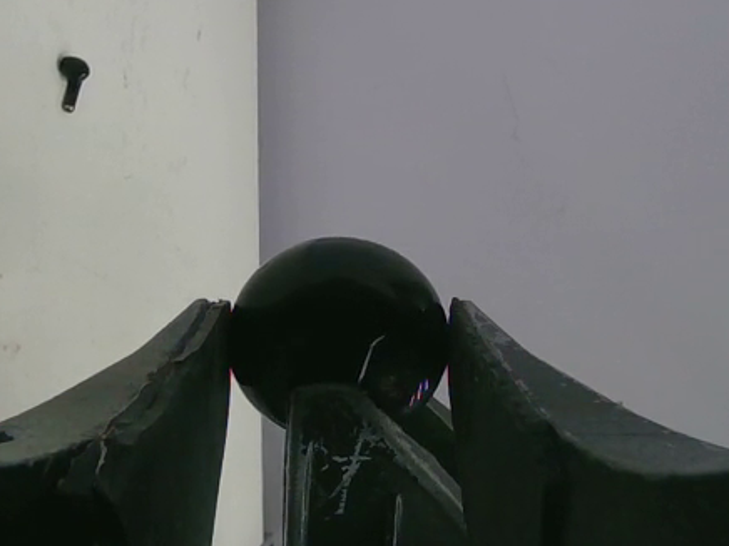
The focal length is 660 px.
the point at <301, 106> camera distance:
77 centimetres.
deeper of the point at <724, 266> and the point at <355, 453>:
The point at <724, 266>.
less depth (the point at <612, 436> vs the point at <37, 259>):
The point at <612, 436>.
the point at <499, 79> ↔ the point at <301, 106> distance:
23 centimetres.
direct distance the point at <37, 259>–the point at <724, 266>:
65 centimetres.
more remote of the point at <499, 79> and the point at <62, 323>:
The point at <499, 79>.
